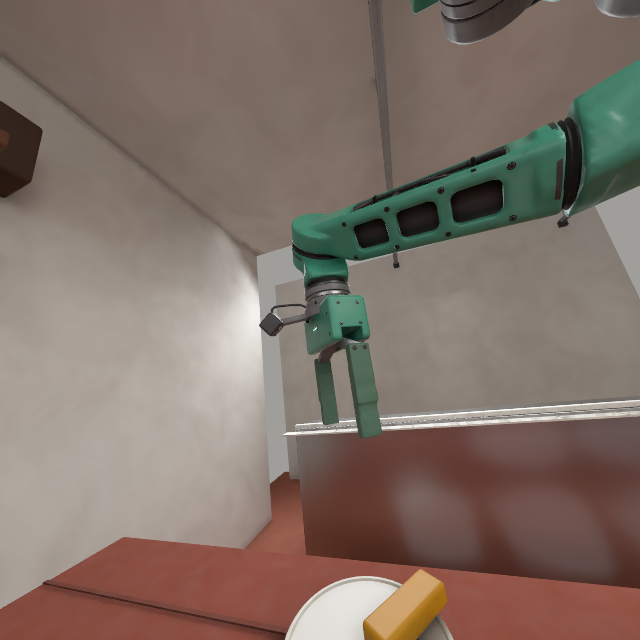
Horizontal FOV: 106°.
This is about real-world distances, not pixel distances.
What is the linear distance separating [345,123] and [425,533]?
243.2 cm

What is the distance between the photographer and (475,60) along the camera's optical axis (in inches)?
48.45

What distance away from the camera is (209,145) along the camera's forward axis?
1487 mm

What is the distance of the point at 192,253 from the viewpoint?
183.7 cm

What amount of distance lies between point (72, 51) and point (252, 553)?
1985 mm

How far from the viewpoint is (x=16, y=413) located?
871 mm

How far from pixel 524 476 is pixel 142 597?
1.65 meters

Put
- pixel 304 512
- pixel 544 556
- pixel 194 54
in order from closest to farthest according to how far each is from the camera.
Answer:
pixel 194 54 < pixel 544 556 < pixel 304 512

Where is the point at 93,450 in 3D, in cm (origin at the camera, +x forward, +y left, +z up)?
(105.6, 99.7, -57.5)

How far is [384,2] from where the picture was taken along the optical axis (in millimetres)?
1002

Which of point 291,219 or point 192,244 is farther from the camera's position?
point 291,219

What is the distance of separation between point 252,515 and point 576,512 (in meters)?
2.03

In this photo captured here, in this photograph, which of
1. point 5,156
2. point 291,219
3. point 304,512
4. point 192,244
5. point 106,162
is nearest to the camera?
point 5,156

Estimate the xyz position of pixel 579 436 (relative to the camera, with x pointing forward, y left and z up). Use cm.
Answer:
(121.8, -131.9, -59.2)

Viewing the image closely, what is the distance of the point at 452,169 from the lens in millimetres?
256

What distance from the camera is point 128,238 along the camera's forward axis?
1388 millimetres

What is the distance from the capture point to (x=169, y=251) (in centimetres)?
164.0

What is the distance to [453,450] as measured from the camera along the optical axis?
4.522 ft

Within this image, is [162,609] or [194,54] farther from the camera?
[194,54]

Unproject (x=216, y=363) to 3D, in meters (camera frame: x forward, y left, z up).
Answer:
(1.853, 0.800, -0.336)

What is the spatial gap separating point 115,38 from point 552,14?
1941 millimetres

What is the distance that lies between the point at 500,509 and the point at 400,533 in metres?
0.55

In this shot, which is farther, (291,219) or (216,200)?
(291,219)
